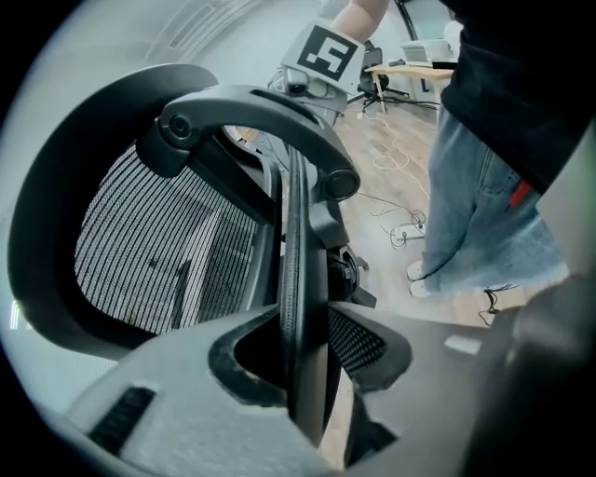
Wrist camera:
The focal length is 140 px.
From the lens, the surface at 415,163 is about 1.02 meters away.
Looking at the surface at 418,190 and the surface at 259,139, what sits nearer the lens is the surface at 418,190.
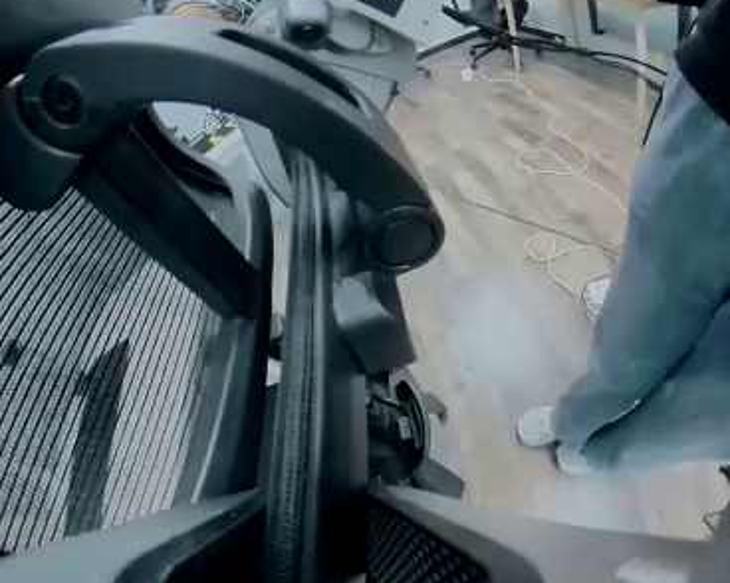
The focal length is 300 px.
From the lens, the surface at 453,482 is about 0.47 meters away.
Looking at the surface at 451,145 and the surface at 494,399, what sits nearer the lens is the surface at 494,399.
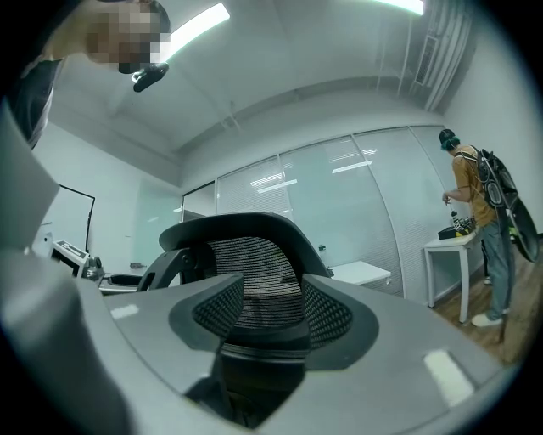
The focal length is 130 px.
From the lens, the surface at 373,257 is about 1.10 meters away.
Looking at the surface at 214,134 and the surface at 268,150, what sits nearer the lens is the surface at 268,150.
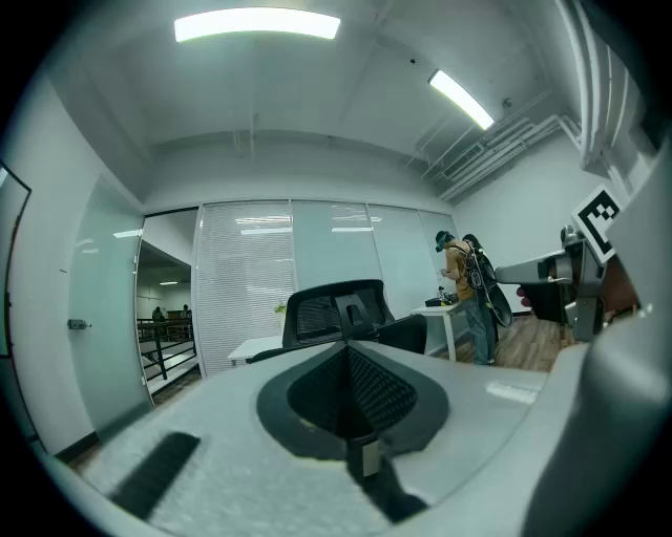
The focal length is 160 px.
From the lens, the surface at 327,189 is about 2.04 meters away.
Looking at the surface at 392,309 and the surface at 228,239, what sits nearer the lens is the surface at 228,239.
